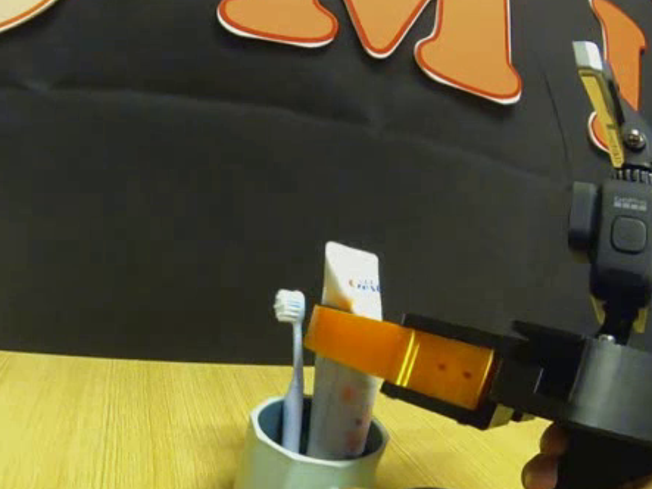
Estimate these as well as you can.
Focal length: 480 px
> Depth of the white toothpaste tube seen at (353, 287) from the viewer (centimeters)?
23.7
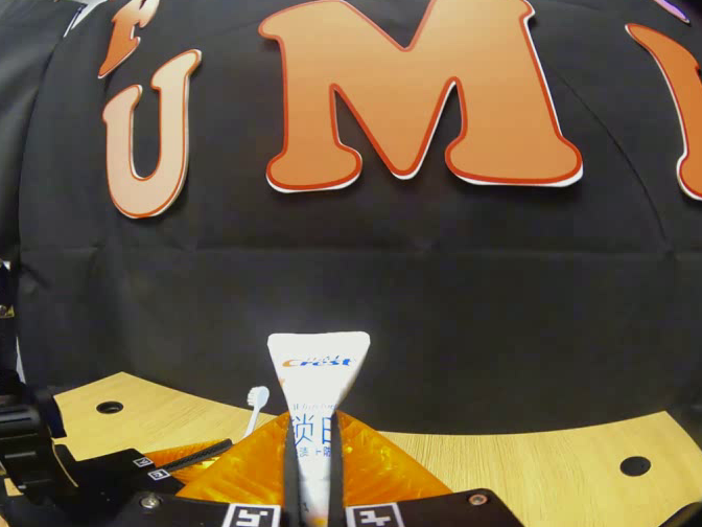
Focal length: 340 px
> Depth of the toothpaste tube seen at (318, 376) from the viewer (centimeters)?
15.2
